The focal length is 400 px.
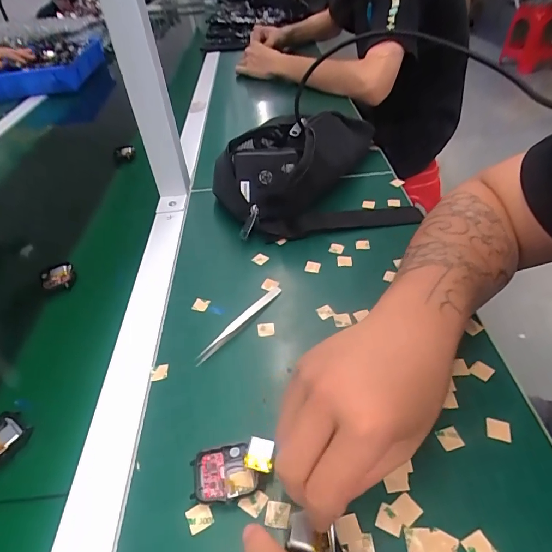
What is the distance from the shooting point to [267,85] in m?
1.040

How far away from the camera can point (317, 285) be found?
0.429 m

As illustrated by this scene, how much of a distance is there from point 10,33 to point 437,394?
2.009 metres

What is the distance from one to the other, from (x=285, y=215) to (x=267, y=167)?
6.2 centimetres

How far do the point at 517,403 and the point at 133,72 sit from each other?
0.528 m

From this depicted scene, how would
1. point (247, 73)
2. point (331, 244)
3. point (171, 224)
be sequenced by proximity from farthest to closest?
1. point (247, 73)
2. point (171, 224)
3. point (331, 244)

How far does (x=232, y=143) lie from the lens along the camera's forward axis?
500 mm

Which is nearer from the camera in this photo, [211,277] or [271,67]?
[211,277]

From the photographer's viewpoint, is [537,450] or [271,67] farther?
[271,67]

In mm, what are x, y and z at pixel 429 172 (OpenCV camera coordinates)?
(471, -320, 1240)

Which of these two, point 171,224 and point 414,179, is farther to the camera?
point 414,179

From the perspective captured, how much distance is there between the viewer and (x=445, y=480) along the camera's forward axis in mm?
269

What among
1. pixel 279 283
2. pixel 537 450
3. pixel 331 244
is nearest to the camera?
pixel 537 450

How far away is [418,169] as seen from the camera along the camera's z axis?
1.177 meters

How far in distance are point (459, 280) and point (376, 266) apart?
15.0 centimetres

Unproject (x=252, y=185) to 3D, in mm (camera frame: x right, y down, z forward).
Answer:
(-28, -109, 483)

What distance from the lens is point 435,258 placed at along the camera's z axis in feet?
1.026

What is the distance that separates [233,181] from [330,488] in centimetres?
39.4

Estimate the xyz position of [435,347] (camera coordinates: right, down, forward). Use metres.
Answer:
(0.095, 0.043, 0.240)

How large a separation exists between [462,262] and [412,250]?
0.042 metres

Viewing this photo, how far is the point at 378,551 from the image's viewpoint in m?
0.241

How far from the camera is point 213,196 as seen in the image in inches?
22.84

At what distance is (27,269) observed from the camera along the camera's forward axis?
129.2 cm
